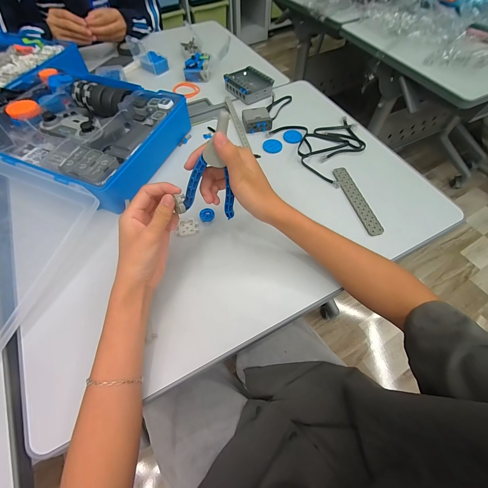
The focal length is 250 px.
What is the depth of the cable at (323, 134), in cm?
50.8
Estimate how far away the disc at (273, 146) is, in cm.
50.8
